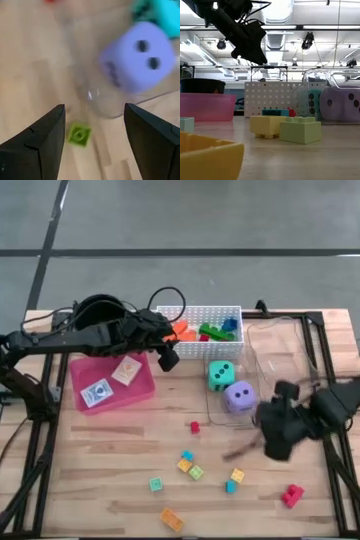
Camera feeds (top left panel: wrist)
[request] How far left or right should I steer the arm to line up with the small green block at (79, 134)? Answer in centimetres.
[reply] left 1.5 centimetres
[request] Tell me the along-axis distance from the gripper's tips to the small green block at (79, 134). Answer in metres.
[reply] about 0.134 metres
